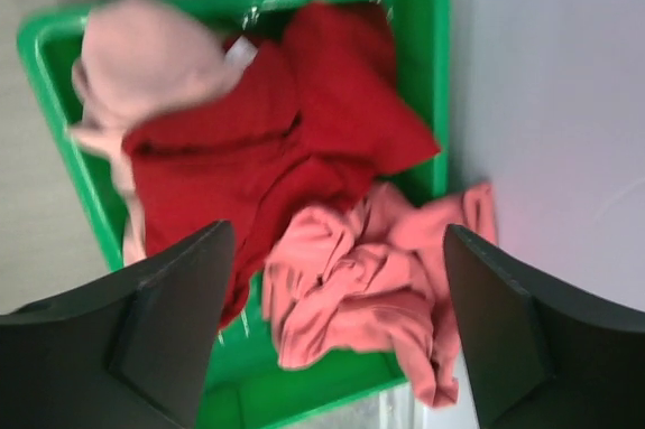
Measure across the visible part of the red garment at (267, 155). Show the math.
Real size ≈ 20.8 cm
Edges: (148, 253), (394, 53)
Size in pixels = √((394 - 148)² + (253 - 53)²) = 317 px
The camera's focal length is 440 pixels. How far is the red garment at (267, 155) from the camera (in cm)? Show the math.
Distance from the camera = focal length × real size / size in pixels = 440 × 20.8 / 317 = 28.9 cm
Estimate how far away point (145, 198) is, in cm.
22.8
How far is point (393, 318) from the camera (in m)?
0.35
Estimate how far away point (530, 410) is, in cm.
8.0
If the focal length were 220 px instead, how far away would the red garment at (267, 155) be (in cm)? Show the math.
Distance from the camera = focal length × real size / size in pixels = 220 × 20.8 / 317 = 14.4 cm
